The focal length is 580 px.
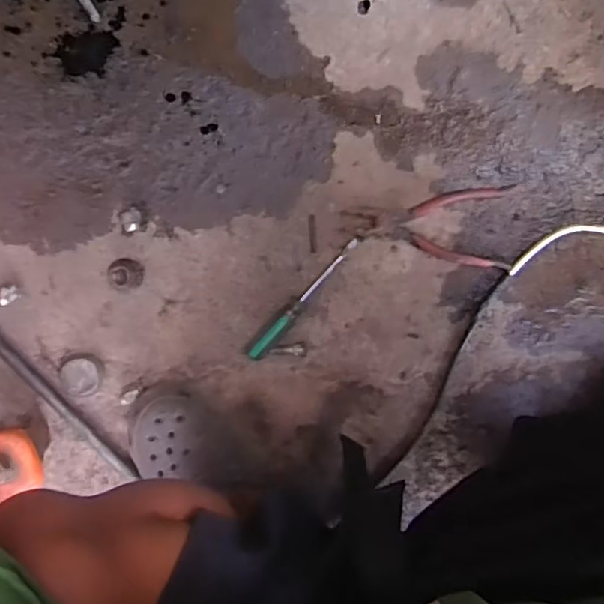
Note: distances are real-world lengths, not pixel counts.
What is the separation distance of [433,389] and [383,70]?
38.4 centimetres

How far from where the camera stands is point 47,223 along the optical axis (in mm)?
702

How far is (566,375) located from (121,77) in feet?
2.073

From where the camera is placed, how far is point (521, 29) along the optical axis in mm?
658

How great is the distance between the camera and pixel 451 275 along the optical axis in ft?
2.269

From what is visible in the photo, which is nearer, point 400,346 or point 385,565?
point 385,565

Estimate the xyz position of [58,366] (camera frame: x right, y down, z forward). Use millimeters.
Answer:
(-296, 78, 710)

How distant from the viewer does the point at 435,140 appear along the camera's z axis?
677 millimetres

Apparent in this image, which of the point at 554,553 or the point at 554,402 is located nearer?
the point at 554,553

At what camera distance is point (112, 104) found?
68.7 centimetres

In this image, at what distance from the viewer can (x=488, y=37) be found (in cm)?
65.5

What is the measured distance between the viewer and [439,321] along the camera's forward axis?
0.701 meters

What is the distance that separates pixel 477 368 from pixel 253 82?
433mm

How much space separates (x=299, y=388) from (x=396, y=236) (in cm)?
21.7

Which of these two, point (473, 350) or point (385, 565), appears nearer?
point (385, 565)

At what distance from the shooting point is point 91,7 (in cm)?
67.5

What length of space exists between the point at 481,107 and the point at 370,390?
35.3 cm

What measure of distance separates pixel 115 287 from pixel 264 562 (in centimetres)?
42.3

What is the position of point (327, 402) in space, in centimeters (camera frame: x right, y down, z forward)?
(3.1, 12.2, 70.9)

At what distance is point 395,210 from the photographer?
695 mm

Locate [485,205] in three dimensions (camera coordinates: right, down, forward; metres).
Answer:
(0.216, -0.113, 0.684)
